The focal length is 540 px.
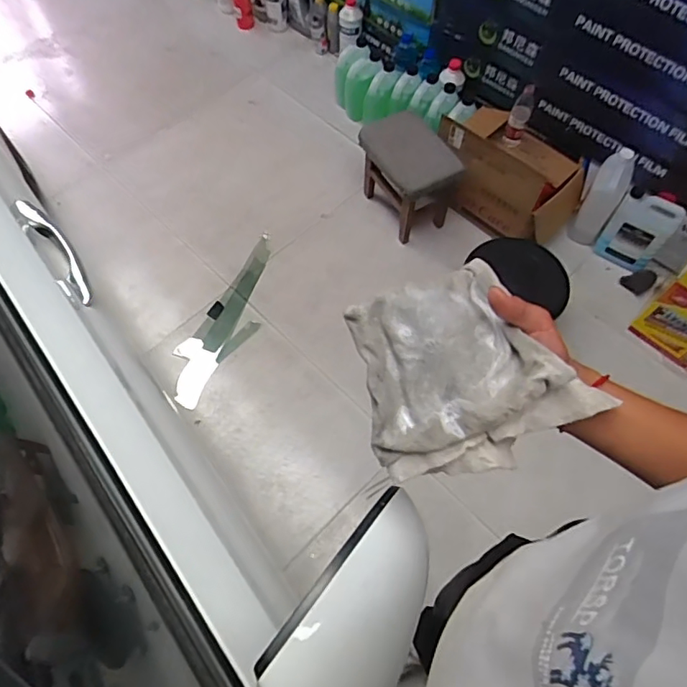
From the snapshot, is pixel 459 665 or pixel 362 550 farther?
pixel 362 550

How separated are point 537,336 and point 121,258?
66.47 inches

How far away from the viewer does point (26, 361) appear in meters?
0.675

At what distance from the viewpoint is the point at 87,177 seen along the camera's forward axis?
2.010 meters

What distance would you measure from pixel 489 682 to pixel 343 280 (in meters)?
1.510

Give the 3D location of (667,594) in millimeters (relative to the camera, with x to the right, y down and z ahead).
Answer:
(148, 115, 246)

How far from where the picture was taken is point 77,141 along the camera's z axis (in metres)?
2.151

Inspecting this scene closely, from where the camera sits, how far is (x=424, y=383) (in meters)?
0.449

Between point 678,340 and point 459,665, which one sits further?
point 678,340

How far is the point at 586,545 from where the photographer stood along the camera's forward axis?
1.164 feet

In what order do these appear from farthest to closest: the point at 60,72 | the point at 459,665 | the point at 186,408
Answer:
the point at 60,72 → the point at 186,408 → the point at 459,665

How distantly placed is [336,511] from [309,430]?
0.801 feet

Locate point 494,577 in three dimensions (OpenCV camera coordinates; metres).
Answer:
(0.119, 0.185, 0.425)

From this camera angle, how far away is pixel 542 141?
1.775 m

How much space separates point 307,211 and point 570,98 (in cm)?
95.1

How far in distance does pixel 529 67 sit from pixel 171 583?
1809 millimetres

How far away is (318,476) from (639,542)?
129.7cm

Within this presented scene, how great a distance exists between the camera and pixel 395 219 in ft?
6.431

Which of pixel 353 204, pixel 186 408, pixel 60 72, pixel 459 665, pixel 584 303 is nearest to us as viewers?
pixel 459 665

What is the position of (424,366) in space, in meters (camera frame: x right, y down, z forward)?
(0.067, 0.019, 0.448)

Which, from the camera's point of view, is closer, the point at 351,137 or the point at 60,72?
the point at 351,137

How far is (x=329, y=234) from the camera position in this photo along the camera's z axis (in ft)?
6.037

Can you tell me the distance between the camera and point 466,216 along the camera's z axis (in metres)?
1.837
